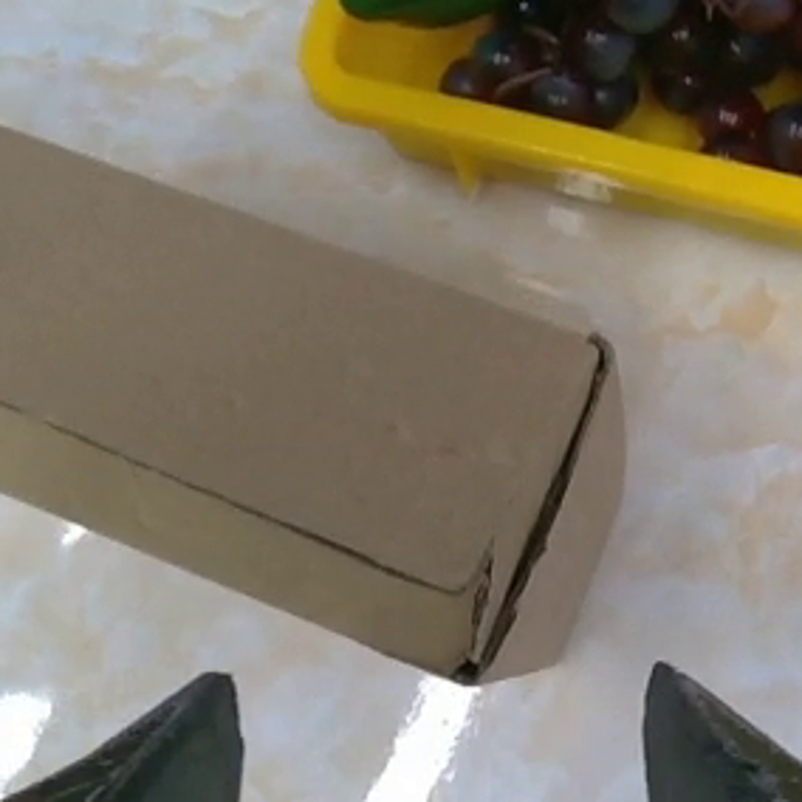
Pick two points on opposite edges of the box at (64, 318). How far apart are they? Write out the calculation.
True size: about 6.1 cm
Edges: (3, 491), (117, 171)
Size in the image = sqrt((117 - 3)^2 + (491 - 171)^2) = 340 px
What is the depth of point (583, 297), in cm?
37.2
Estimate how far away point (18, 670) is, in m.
0.385
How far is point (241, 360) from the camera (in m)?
0.179
